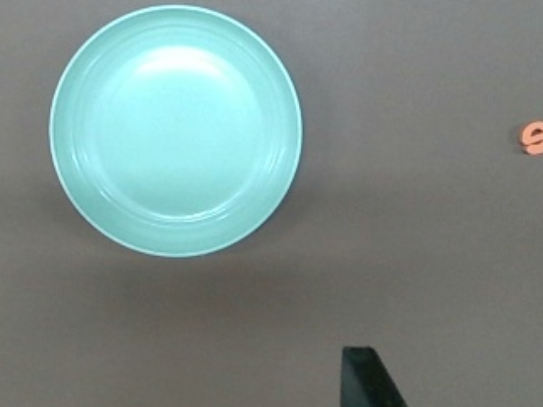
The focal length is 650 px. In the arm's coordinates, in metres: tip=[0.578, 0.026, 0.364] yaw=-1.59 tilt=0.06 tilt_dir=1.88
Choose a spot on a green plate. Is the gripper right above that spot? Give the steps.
Green plate: at (177, 120)
Where the gripper would land: (204, 143)
Gap right in the image ≈ -0.021 m
Gap up in the image ≈ 0.019 m
Image right, in the arm's axes = (cos(yaw), sin(yaw)) = (cos(-1.59), sin(-1.59)) = (-0.019, -1.000)
Image up, in the arm's axes = (-sin(yaw), cos(yaw)) = (1.000, -0.019)
Move = gap right × image right + gap up × image up = -0.021 × (-0.019, -1.000) + 0.019 × (1.000, -0.019) = (0.019, 0.021) m
Goal = tip + move = (0.578, 0.026) + (0.019, 0.021) = (0.597, 0.047) m
Distance to move = √(0.019² + 0.021²) = 0.028 m
Lined up (within 0.02 m)? 0.028 ≥ 0.02, so no
